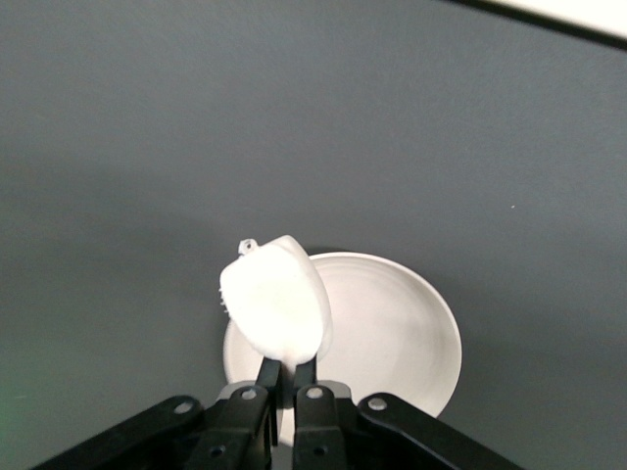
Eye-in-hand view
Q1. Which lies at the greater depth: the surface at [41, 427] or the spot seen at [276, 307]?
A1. surface at [41, 427]

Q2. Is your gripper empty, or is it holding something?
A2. Holding something

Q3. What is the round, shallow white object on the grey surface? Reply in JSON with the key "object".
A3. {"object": "plate"}

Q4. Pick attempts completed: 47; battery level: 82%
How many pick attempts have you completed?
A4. 47 pick attempts

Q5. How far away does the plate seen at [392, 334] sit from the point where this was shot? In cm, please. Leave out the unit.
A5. 32.9

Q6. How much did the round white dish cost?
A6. I can't tell its price from the photo.

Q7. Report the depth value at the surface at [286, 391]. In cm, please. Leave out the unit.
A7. 14.9

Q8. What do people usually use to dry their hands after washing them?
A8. A towel

